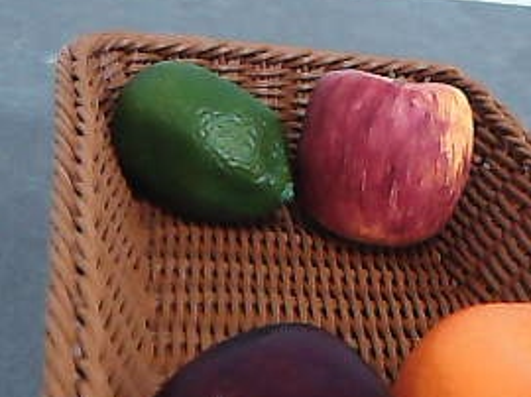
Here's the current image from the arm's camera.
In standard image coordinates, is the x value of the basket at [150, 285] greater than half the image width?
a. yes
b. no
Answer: b. no
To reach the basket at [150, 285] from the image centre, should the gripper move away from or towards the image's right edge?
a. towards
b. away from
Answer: b. away from
